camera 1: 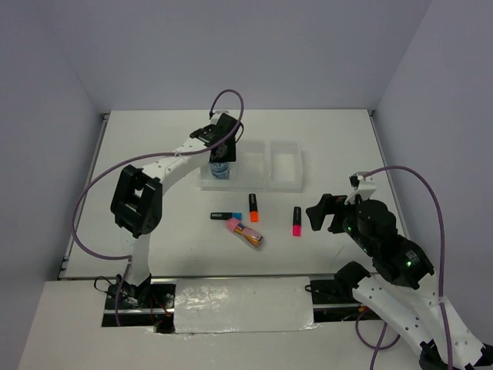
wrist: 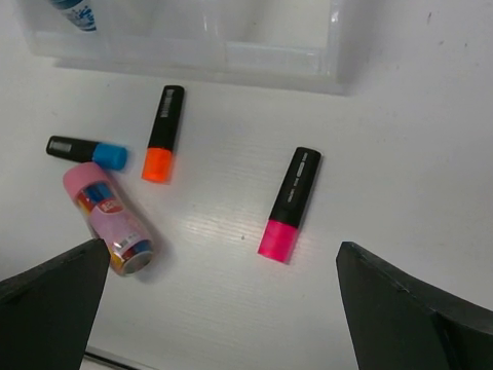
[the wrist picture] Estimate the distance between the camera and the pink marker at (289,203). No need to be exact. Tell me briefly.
356 millimeters.

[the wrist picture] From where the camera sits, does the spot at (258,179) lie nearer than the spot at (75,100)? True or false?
True.

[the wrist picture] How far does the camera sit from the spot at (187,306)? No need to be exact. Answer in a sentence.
That's 374 millimeters.

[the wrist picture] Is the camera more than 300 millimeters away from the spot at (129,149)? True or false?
True.

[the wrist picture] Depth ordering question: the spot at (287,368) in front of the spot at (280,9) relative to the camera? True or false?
True.

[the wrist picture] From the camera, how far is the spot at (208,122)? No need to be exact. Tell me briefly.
Close to 415 millimeters.

